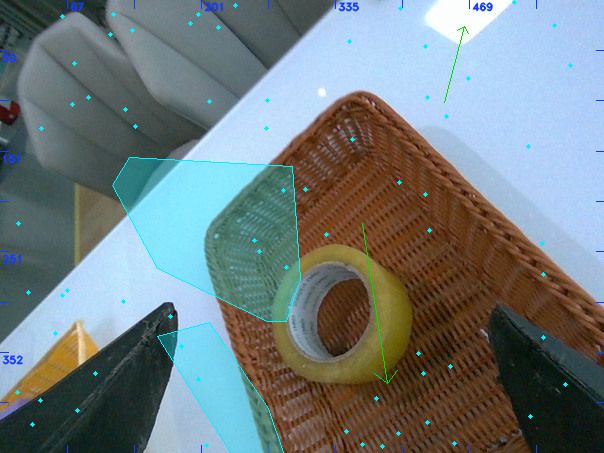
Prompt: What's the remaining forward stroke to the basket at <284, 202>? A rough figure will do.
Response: ~31cm

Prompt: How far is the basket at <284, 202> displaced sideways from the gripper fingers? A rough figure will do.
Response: Left 3cm

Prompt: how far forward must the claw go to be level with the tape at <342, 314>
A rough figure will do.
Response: ~20cm

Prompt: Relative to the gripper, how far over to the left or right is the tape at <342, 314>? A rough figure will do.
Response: Right 3cm

